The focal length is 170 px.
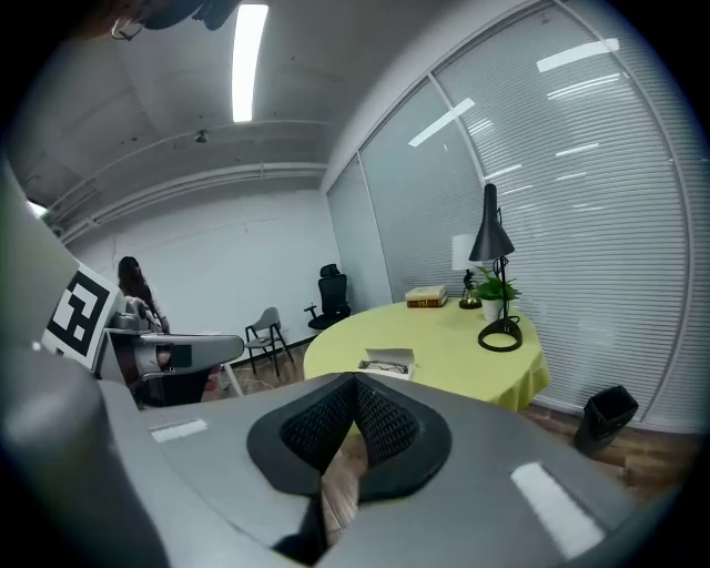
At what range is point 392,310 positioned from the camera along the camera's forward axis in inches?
42.67

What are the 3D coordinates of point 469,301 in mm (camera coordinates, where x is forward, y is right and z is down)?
(789, 605, 78)

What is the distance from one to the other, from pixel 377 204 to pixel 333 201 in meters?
1.108

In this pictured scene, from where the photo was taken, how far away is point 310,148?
2.398m

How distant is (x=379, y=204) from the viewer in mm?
1578

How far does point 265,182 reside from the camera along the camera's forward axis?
232.9cm

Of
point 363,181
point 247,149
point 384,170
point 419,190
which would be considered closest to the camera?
point 419,190

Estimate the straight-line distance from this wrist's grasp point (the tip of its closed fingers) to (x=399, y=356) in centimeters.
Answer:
41.3

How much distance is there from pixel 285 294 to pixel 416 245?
1991 millimetres

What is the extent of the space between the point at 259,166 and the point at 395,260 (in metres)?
2.172

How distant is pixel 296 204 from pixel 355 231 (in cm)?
124.4

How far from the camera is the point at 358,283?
2366 mm

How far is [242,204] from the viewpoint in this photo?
218.8cm

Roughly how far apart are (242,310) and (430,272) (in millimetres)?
2493

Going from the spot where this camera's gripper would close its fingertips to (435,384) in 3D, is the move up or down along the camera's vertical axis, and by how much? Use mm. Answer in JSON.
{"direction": "down", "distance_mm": 188}

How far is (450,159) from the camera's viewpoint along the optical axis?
0.859 metres

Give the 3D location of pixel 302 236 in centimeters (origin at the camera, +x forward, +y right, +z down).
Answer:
(256.2, -85.7, -79.8)

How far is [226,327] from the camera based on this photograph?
2079mm

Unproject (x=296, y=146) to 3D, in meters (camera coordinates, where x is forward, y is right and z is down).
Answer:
(2.300, -1.012, -2.396)

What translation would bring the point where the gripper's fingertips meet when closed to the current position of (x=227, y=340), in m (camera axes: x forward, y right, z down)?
(0.032, -0.119, 0.000)

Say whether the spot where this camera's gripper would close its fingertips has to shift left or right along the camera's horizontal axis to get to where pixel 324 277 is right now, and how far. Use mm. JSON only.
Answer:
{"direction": "left", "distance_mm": 474}

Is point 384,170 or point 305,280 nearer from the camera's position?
point 384,170

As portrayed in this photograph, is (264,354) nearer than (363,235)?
No

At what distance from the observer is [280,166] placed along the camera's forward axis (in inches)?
76.66

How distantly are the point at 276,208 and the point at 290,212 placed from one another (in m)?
0.228

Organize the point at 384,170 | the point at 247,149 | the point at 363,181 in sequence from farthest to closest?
the point at 247,149 > the point at 363,181 > the point at 384,170

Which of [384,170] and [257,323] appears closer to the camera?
[384,170]
